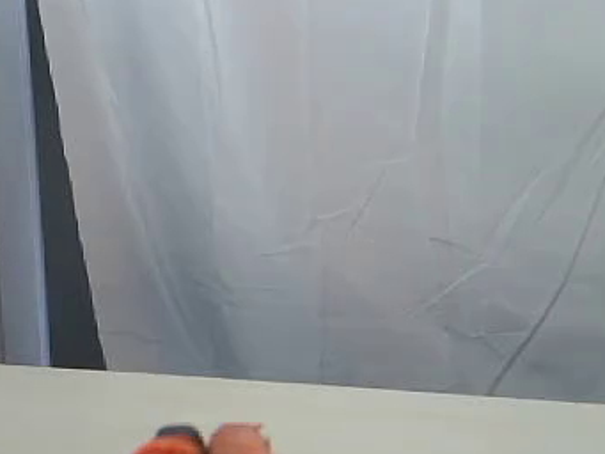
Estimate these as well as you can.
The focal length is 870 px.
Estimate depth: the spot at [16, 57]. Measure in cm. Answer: 102.8cm
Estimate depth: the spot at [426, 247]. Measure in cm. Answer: 85.3cm
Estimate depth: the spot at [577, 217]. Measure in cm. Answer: 83.4cm
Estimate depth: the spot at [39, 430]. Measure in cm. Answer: 63.2cm
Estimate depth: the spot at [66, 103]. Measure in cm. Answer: 85.2cm
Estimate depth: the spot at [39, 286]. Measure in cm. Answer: 111.4cm
